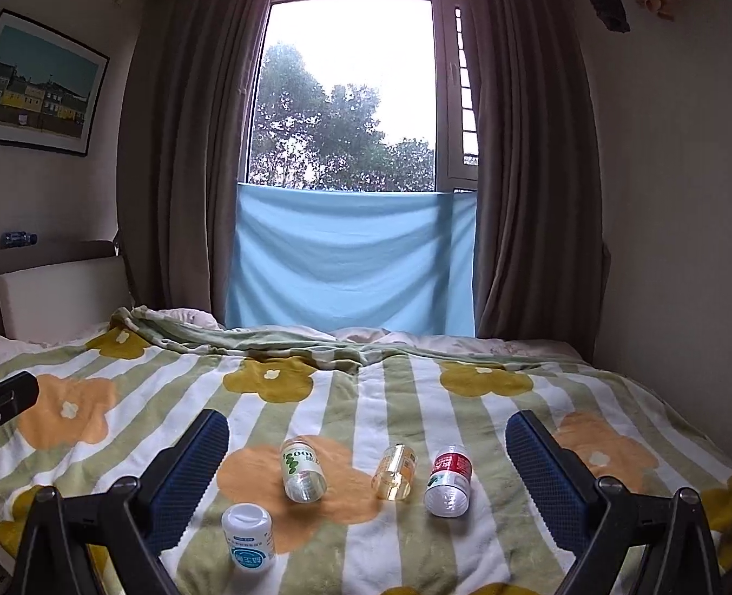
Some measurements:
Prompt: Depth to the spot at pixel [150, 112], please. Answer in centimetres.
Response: approx. 107.1 cm

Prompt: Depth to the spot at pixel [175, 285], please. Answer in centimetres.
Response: approx. 120.0 cm

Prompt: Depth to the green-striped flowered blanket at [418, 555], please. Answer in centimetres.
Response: approx. 31.6 cm

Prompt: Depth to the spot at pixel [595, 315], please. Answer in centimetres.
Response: approx. 115.9 cm

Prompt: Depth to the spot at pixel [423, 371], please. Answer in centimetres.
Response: approx. 83.4 cm

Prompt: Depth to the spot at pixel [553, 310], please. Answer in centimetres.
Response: approx. 126.7 cm

